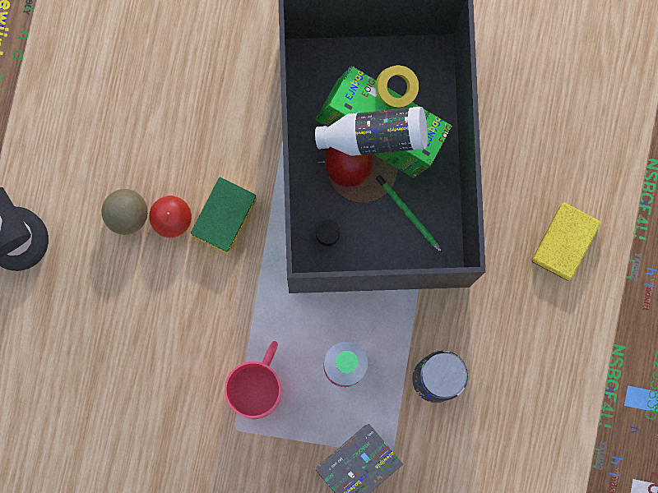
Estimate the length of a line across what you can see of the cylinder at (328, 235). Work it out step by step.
Physical size ≈ 3.8 cm
Edges: (328, 219), (328, 246)
Size in the image = 246 - 219 = 27 px
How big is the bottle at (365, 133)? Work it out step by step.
Physical size ≈ 15.1 cm
Edges: (315, 138), (426, 127)
Size in the image = √((426 - 315)² + (138 - 127)²) = 112 px
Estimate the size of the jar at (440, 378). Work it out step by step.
Physical size ≈ 6.5 cm
Edges: (429, 355), (451, 398)
Size in the image = √((451 - 429)² + (398 - 355)²) = 48 px
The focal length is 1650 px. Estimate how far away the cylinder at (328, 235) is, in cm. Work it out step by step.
Depth = focal length × physical size / size in the image = 1650 × 3.8 / 27 = 232.2 cm
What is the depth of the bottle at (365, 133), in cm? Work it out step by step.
Depth = focal length × physical size / size in the image = 1650 × 15.1 / 112 = 222.5 cm
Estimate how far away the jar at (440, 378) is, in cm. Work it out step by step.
Depth = focal length × physical size / size in the image = 1650 × 6.5 / 48 = 223.4 cm
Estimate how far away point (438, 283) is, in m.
2.292
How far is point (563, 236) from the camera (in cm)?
235.8
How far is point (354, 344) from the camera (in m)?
2.262
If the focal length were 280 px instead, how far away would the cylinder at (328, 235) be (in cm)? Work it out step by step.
Depth = focal length × physical size / size in the image = 280 × 3.8 / 27 = 39.4 cm
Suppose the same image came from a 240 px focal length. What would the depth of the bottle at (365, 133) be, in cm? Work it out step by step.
Depth = focal length × physical size / size in the image = 240 × 15.1 / 112 = 32.4 cm
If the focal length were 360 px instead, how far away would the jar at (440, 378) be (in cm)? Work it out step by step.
Depth = focal length × physical size / size in the image = 360 × 6.5 / 48 = 48.8 cm
